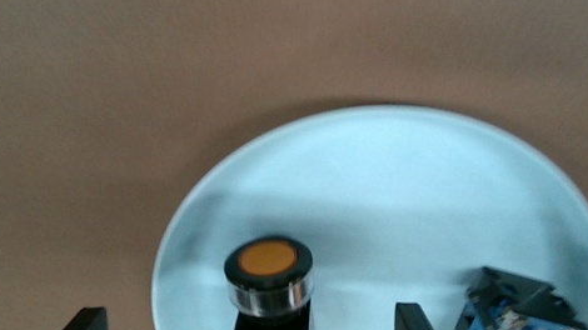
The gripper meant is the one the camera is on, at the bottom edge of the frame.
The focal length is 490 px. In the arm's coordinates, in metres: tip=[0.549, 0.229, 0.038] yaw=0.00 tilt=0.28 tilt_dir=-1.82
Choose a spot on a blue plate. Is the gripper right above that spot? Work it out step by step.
Blue plate: pixel (404, 198)
Where the gripper would land: (260, 284)
Error right in the image ≈ 0.056 m
Error up in the image ≈ 0.022 m
Image right, in the arm's axes = (cos(yaw), sin(yaw)) = (cos(0.00), sin(0.00)) = (1.000, 0.000)
Image up, in the arm's axes = (-sin(yaw), cos(yaw)) = (0.000, 1.000)
Move = error right × image right + error up × image up = 0.056 × (1.000, 0.000) + 0.022 × (0.000, 1.000) = (0.056, 0.022) m
Target = tip + move = (0.549, 0.229) + (0.056, 0.022) = (0.605, 0.251) m
Distance to move = √(0.056² + 0.022²) = 0.060 m
Lined up (within 0.02 m)? 0.060 ≥ 0.02, so no
